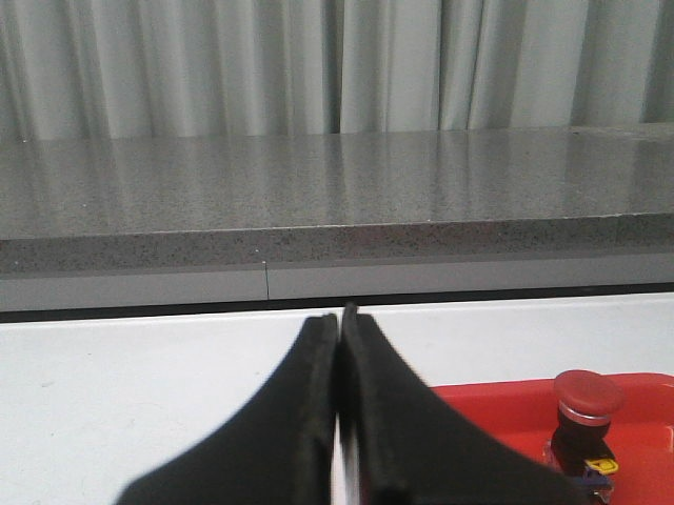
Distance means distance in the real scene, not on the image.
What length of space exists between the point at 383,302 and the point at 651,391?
0.899 ft

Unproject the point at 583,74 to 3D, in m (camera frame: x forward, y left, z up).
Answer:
(1.045, -0.494, 0.311)

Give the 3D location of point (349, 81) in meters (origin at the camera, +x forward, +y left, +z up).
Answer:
(1.020, -0.022, 0.291)

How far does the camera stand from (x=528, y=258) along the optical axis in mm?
573

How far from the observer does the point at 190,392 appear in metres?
0.443

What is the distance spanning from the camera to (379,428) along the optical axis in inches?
2.83

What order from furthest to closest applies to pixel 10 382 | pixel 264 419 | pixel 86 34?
1. pixel 86 34
2. pixel 10 382
3. pixel 264 419

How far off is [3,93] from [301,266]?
2.727ft

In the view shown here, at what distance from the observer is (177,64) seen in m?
1.005

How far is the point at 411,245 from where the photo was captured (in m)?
0.555

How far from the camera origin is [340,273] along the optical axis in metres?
0.573

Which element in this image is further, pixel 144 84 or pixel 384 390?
pixel 144 84

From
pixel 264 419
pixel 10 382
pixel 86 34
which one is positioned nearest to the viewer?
pixel 264 419

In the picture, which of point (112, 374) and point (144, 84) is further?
point (144, 84)

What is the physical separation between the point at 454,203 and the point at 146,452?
41.2cm

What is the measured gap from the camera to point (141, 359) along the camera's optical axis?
491mm

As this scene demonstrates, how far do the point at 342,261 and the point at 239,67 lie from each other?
610 millimetres

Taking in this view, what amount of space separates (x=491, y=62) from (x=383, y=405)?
105.4 centimetres

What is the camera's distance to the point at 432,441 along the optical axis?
68 millimetres

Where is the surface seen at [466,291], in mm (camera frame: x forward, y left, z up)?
(593, -147, -72)

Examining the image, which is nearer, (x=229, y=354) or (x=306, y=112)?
(x=229, y=354)

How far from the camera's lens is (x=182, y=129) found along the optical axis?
1059mm

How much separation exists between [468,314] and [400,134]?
58.3 cm
